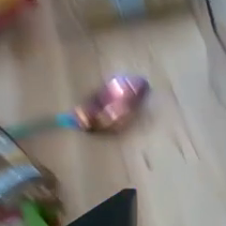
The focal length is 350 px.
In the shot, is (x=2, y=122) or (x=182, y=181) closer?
(x=182, y=181)

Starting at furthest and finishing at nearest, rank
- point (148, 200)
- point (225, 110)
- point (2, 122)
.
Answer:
point (2, 122) > point (225, 110) > point (148, 200)

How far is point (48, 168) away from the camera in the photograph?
27.2 cm

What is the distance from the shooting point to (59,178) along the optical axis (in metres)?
0.265

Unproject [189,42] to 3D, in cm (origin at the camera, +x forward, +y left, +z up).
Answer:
(32.2, -7.2, 6.5)

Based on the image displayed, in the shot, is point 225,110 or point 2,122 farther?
point 2,122

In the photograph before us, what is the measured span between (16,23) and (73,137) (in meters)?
0.165

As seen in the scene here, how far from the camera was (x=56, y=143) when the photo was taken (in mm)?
285

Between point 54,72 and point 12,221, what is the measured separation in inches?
5.99

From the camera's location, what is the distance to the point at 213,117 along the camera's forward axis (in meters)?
0.267

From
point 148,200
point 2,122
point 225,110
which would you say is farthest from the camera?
point 2,122

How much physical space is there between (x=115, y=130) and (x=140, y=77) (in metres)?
0.054

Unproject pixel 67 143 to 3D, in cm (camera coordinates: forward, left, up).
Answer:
(28.2, 3.4, -2.5)

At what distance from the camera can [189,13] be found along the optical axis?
34.7 cm

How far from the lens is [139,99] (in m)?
0.266

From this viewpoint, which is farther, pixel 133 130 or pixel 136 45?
pixel 136 45

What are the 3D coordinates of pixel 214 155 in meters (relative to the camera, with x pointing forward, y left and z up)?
(0.247, -0.075, -0.031)

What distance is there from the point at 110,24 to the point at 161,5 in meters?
0.054

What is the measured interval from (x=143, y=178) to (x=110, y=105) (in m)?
0.061

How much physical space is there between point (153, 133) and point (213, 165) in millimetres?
54

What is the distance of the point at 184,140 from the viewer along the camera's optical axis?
0.260 metres

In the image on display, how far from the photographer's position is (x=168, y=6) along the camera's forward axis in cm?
33.8

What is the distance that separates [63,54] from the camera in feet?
1.136
